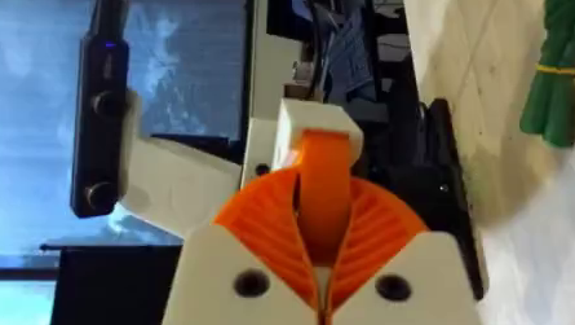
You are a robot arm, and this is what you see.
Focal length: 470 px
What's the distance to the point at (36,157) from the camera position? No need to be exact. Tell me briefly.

Around 2.1 meters.

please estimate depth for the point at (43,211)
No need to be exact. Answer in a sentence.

The camera is 2.0 meters from the point at (43,211).

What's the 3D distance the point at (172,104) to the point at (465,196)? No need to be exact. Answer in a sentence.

That's roughly 1.9 meters.

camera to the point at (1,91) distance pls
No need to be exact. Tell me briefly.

Roughly 2.2 meters from the viewpoint.

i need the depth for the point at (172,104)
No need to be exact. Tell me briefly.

About 2.2 meters from the camera.

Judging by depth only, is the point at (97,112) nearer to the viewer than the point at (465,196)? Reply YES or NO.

YES

